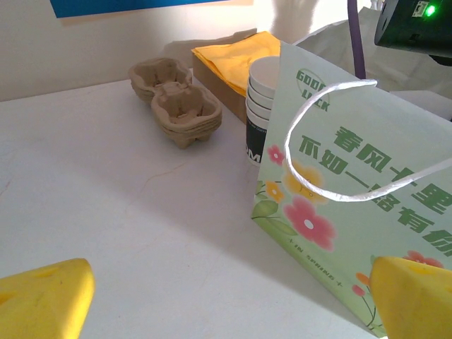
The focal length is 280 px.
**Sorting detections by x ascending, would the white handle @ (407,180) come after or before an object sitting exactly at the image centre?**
after

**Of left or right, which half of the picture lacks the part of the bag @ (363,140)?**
left

